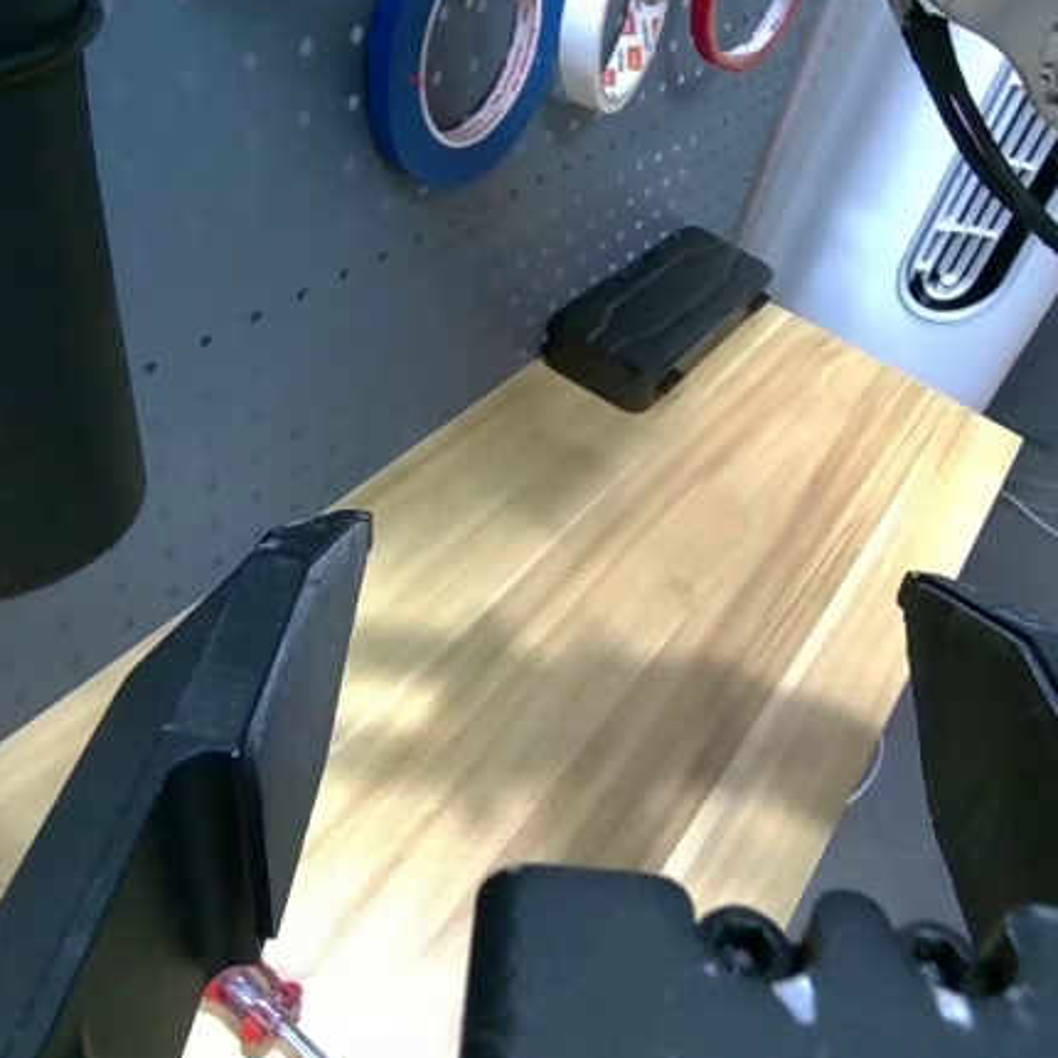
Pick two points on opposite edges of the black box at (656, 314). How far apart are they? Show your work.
Real span ≈ 8.2 cm
Endpoints: (618, 273), (699, 360)
Span in pixels = √((699 - 618)² + (360 - 273)²) = 119 px
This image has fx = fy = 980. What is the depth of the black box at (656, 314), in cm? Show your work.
Depth = focal length × real span / span in pixels = 980 × 8.2 / 119 = 67.5 cm
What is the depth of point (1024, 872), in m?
0.094
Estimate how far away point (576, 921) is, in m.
0.061
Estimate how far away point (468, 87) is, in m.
0.394
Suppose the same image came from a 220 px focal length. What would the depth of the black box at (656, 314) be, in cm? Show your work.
Depth = focal length × real span / span in pixels = 220 × 8.2 / 119 = 15.2 cm
